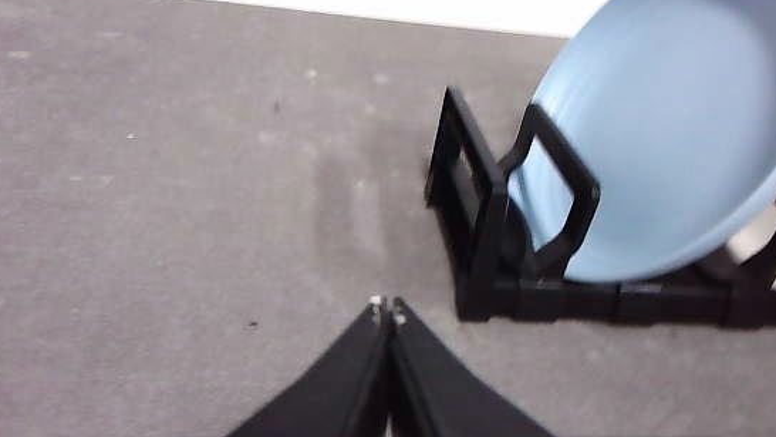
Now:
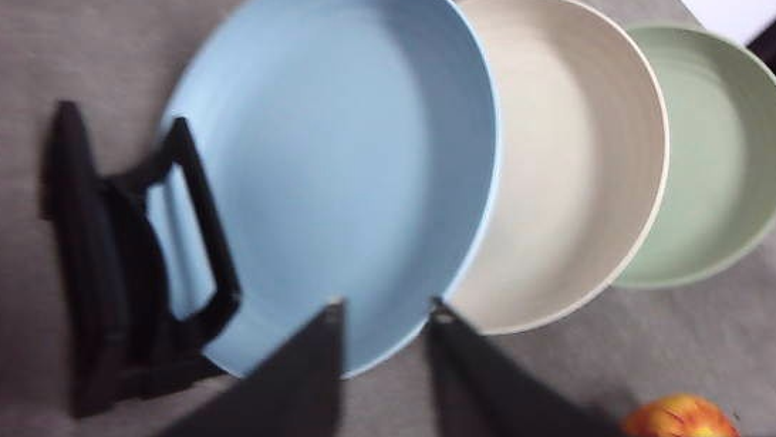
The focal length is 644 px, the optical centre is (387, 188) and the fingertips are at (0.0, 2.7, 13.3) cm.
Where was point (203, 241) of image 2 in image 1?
[560, 174]
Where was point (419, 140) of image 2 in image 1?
[759, 72]
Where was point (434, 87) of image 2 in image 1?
[775, 21]
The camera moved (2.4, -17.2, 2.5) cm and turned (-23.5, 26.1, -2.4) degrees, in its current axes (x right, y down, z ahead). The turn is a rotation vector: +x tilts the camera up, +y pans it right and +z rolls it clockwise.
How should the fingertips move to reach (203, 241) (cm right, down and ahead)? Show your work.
In image 1: (560, 174)
Lens distortion: small
Corrected for the turn = (560, 174) rotated by (23.5, -26.1, 2.4) degrees = (266, -109)
Parallax in y = -109 - 241 = -350 px
Pixels from centre = -109 - 188 = -297 px
Depth = (focal length * move down - pixels from centre * move ahead) / parallax = (644 * (-17.2) - (-297) * 2.5) / (-350) = (-11076.8 - (-742.5)) / (-350) = -10334.3 / (-350) = 29.5 cm
Right of the camera = (x - centre x) * depth / focal length = (203 - 387) * 29.5 / 644 = -8.4 cm
Down from the camera = (y - centre y) * depth / focal length = (241 - 188) * 29.5 / 644 = 2.4 cm
Offset = (right, down, depth) - fingertips = (-8.4, 2.4, 29.5) - (0.0, 2.7, 13.3) = (-8.4, -0.3, 16.2) cm
Is that point where the fingertips would close? no
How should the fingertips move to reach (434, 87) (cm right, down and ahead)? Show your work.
In image 1: (775, 21)
Lens distortion: small
Corrected for the turn = (775, 21) rotated by (23.5, -26.1, 2.4) degrees = (489, -246)
Parallax in y = -246 - 87 = -333 px
Pixels from centre = -246 - 188 = -434 px
Depth = (focal length * move down - pixels from centre * move ahead) / parallax = (644 * (-17.2) - (-434) * 2.5) / (-333) = (-11076.8 - (-1085)) / (-333) = -9991.8 / (-333) = 30.0 cm
Right of the camera = (x - centre x) * depth / focal length = (434 - 387) * 30.0 / 644 = 2.2 cm
Down from the camera = (y - centre y) * depth / focal length = (87 - 188) * 30.0 / 644 = -4.7 cm
Offset = (right, down, depth) - fingertips = (2.2, -4.7, 30.0) - (0.0, 2.7, 13.3) = (2.2, -7.4, 16.7) cm
Is that point where the fingertips would close? no
